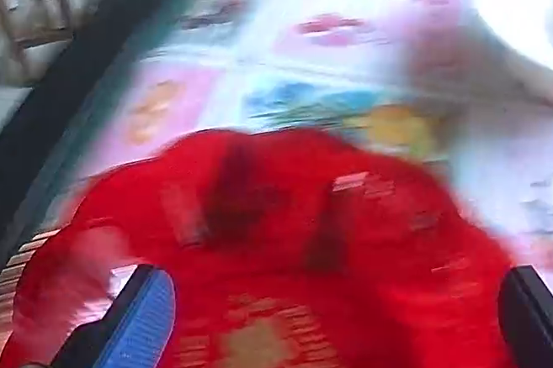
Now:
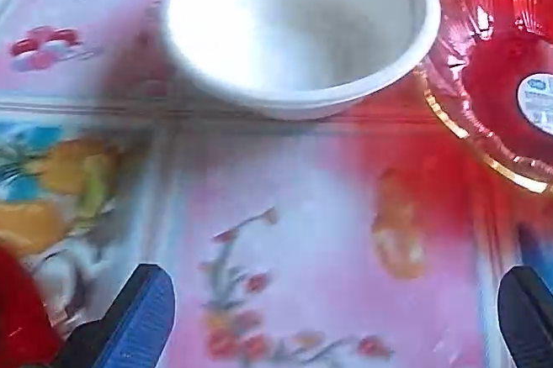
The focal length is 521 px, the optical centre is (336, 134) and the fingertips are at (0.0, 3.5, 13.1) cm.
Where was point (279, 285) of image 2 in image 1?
out of view
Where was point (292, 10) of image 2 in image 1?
out of view
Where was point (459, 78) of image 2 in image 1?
out of view
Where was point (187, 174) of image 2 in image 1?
[499, 138]
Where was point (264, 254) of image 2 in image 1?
out of view
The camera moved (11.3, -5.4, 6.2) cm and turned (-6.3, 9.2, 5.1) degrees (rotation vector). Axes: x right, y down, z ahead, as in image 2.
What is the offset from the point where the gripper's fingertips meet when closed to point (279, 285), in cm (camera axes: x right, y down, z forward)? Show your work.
Same point in image 1: out of view, so can't triangulate
Depth ~ 20.3 cm
Right of the camera ~ -2.3 cm
Down from the camera ~ 6.1 cm
Offset = (right, down, depth) - fingertips = (-2.3, 6.1, 20.3) - (0.0, 3.5, 13.1) = (-2.3, 2.6, 7.2) cm
Would the fingertips close on that exact spot? no
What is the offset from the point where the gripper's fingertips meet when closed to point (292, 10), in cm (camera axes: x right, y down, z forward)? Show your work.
Same point in image 1: out of view, so can't triangulate
Depth ~ 28.8 cm
Right of the camera ~ -2.5 cm
Down from the camera ~ -7.0 cm
Offset = (right, down, depth) - fingertips = (-2.5, -7.0, 28.8) - (0.0, 3.5, 13.1) = (-2.5, -10.5, 15.7) cm
Would the fingertips close on that exact spot? no
